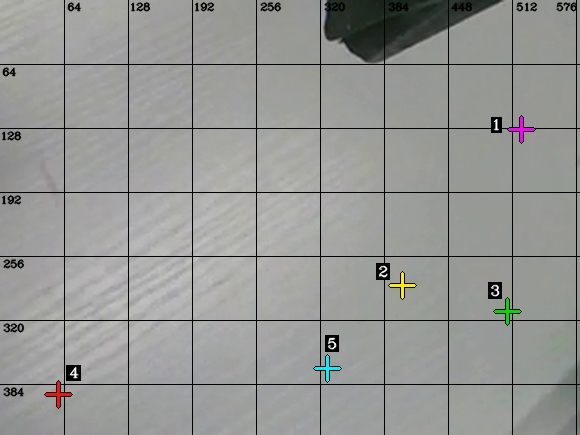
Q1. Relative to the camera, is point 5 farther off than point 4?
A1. yes

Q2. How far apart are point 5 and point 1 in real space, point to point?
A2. 122 millimetres

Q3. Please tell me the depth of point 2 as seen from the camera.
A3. 324 millimetres

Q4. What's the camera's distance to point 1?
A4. 354 millimetres

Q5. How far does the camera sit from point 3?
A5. 341 millimetres

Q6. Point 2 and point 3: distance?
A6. 43 millimetres

